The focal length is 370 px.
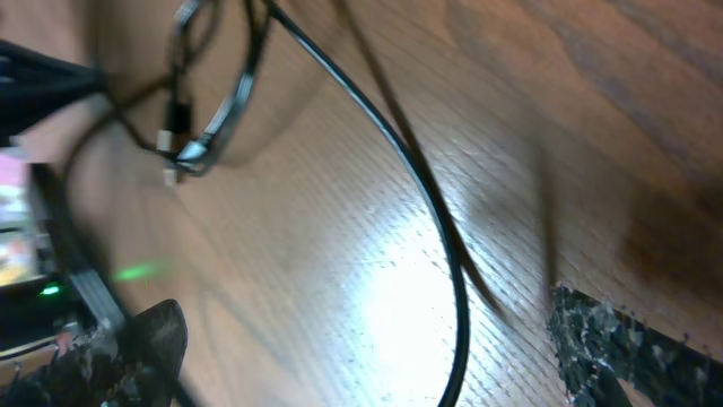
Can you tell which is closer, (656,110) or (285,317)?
(656,110)

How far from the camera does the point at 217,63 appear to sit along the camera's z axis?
0.23 m

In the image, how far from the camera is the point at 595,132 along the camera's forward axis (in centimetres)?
10.9

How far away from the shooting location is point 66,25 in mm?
401

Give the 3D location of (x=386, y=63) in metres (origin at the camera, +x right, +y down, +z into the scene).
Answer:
(0.012, -0.057, 0.152)

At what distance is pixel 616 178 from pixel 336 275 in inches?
4.76

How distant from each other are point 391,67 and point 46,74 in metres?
0.33

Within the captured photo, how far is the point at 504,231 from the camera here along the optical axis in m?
0.13

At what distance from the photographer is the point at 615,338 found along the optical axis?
7.1 cm

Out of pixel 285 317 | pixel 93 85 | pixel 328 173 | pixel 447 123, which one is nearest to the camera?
pixel 447 123

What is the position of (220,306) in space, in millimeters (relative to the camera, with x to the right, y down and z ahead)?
(-93, 71, 248)

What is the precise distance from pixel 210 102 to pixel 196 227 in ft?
0.29

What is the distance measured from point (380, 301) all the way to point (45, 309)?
15.17 inches

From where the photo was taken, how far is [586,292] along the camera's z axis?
0.374 feet

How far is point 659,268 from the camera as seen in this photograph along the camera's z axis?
103 millimetres

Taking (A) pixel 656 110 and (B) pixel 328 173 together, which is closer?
(A) pixel 656 110

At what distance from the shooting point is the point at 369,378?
0.17 meters

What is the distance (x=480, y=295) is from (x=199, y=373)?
0.772 feet

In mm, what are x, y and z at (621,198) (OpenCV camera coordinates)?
(77, -1, 107)

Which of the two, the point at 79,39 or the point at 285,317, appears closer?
the point at 285,317

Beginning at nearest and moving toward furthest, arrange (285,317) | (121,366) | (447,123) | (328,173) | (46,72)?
(121,366), (447,123), (328,173), (285,317), (46,72)

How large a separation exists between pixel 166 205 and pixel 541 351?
0.27 metres

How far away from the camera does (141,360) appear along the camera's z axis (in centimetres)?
7.8
